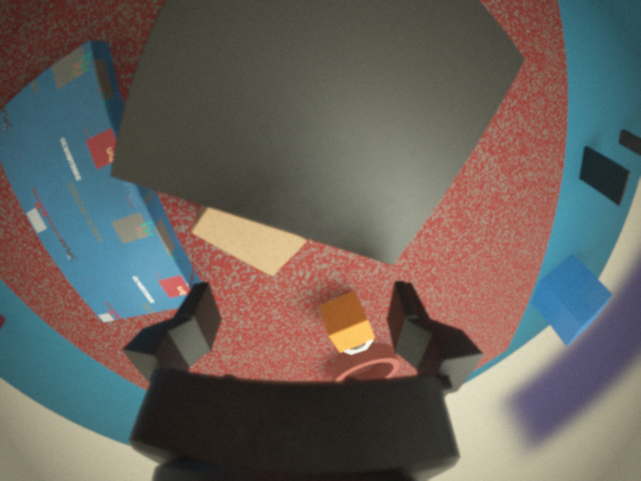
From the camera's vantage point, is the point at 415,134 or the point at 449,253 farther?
the point at 449,253

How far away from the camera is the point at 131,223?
5.41 inches

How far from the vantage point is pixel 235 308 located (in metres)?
0.229

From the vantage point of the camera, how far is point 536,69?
15.0 centimetres

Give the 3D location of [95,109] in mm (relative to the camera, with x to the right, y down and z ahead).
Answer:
(-118, -69, 94)

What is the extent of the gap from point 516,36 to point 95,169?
31.2 cm

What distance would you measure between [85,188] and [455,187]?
10.63 inches

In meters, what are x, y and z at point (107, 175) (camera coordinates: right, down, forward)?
(-0.121, -0.037, 0.117)

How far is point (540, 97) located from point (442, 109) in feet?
0.665

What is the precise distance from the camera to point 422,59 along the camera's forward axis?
70 millimetres

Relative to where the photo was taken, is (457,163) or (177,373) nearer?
(177,373)

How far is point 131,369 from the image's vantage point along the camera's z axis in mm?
259

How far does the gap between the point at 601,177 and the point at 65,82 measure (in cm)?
239.6

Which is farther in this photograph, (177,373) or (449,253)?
(449,253)

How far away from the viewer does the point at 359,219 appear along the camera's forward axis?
102 mm

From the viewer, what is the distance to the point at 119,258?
0.484 feet

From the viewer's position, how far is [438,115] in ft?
0.271
